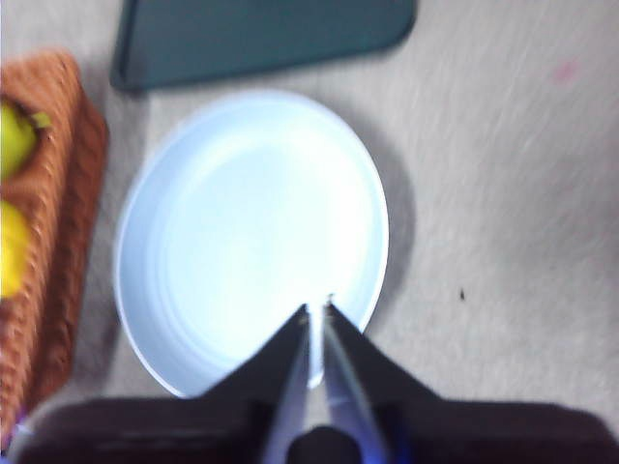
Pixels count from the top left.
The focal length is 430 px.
The scene depth at pixel [341, 257] is 11 inches.
Out of pixel [178, 62] and pixel [513, 300], closest to the camera is pixel [513, 300].
The camera sees pixel [150, 132] at a depth of 14 inches.
A straight line from pixel [513, 300] to pixel [407, 179] would be 3 inches long.
The straight-line distance between pixel [341, 257] and pixel [178, 62] is 9 inches.
The distance separating pixel [150, 132] and pixel [510, 63] is roughly 11 inches.
